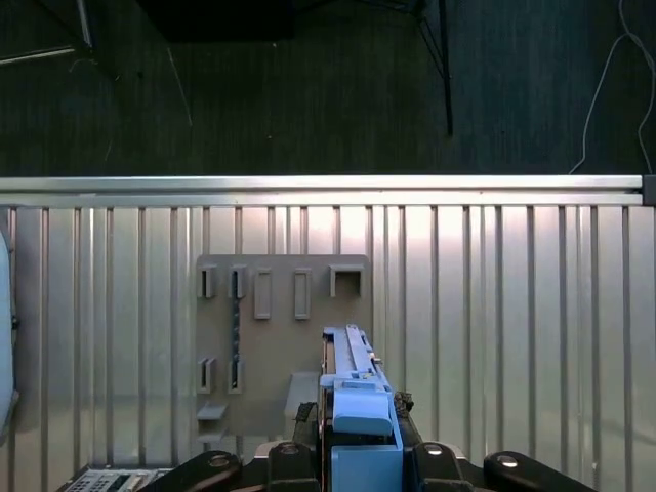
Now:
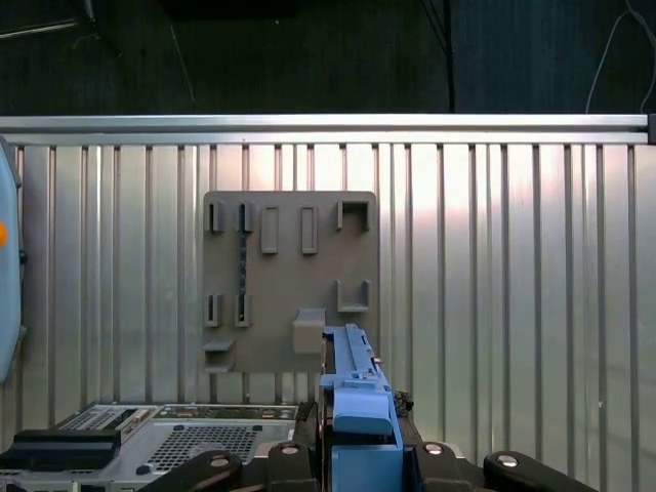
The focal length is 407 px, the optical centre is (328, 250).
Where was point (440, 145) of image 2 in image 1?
[434, 206]
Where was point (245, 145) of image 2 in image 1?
[238, 206]
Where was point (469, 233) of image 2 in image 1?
[463, 294]
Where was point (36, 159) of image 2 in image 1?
[29, 220]
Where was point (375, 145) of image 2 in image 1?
[369, 206]
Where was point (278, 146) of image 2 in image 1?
[271, 207]
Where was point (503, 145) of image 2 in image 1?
[498, 206]
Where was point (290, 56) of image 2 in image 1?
[287, 79]
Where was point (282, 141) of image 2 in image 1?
[275, 204]
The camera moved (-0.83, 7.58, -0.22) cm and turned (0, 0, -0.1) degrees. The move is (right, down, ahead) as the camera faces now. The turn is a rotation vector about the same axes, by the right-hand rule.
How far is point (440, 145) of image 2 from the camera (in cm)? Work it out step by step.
Match in image 1: (434, 206)
Lens distortion: small
Corrected for the turn = (434, 206) rotated by (0, 0, 0.1) degrees = (434, 206)
Parallax in y = 206 - 145 = 61 px
Pixels from centre = 206 - 250 = -44 px
Depth = (focal length * move down - pixels from centre * move ahead) / parallax = (407 * 7.58 - (-44) * (-0.22)) / 61 = (3085.06 - 9.68) / 61 = 3075.38 / 61 = 50.4 cm
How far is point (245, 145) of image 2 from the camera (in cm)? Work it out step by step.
Match in image 1: (238, 206)
Lens distortion: small
Corrected for the turn = (238, 206) rotated by (0, 0, 0.1) degrees = (238, 206)
Parallax in y = 206 - 145 = 61 px
Pixels from centre = 206 - 250 = -44 px
Depth = (focal length * move down - pixels from centre * move ahead) / parallax = (407 * 7.58 - (-44) * (-0.22)) / 61 = (3085.06 - 9.68) / 61 = 3075.38 / 61 = 50.4 cm
